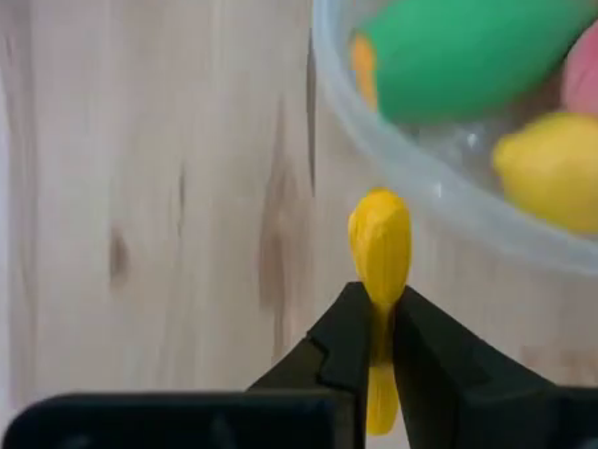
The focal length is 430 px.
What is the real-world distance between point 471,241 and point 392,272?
0.108 metres

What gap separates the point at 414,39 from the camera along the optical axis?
0.495 feet

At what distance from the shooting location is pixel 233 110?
0.668 ft

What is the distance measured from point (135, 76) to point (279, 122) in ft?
0.238

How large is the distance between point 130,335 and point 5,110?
0.402ft

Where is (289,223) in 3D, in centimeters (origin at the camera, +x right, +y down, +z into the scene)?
(-0.4, -0.1, 19.9)

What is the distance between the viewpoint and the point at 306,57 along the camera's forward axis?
20.1cm

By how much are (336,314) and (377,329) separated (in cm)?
1.2

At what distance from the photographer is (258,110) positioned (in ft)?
0.664

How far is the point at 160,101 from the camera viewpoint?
0.682ft

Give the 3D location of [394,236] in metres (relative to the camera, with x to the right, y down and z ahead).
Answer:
(0.022, 0.003, 0.095)

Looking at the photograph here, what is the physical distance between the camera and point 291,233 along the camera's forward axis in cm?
19.8

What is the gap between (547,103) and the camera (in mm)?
170

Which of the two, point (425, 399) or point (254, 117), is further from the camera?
point (254, 117)

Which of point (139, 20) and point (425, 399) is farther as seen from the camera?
point (139, 20)

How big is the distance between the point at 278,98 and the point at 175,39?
5.7 cm

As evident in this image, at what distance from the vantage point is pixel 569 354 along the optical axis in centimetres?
18.4

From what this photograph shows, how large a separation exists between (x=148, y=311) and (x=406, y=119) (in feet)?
0.467

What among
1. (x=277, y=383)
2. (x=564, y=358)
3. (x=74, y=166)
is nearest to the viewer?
(x=277, y=383)

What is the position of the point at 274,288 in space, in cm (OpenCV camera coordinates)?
(-1.1, 2.9, 19.8)

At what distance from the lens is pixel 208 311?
20.1 centimetres

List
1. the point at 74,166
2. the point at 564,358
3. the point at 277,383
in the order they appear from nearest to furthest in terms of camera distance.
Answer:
1. the point at 277,383
2. the point at 564,358
3. the point at 74,166

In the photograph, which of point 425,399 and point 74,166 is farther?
point 74,166
